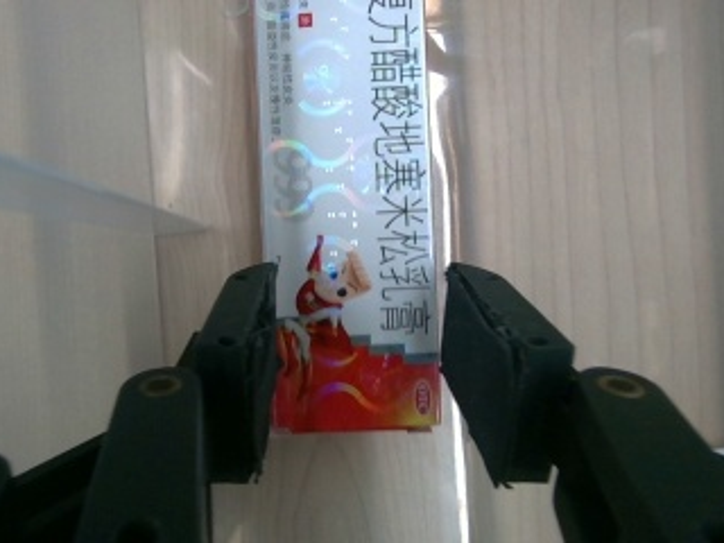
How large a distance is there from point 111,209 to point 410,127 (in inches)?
3.48

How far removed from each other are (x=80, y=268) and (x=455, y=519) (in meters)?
0.132

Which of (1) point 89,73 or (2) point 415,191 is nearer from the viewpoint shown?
(2) point 415,191

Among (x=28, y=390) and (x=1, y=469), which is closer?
(x=1, y=469)

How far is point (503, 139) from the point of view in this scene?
0.472 ft

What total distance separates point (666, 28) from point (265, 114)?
0.386 feet

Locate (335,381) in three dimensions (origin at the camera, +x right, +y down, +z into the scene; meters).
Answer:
(-0.006, 0.026, 0.115)

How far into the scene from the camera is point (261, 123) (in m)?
0.115

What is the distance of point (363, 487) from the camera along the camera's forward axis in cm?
14.4

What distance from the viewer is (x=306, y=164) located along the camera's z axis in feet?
0.376

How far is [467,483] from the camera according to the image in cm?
14.5

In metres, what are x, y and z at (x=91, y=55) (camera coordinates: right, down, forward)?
(-0.079, -0.063, 0.136)

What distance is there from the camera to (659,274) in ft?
0.484

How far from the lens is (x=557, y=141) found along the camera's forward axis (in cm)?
14.5

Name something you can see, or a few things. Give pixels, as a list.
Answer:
- thin clear divider (10, 188)

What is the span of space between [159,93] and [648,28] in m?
0.141

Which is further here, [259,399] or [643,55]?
[643,55]

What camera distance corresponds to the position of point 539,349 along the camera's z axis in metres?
0.072
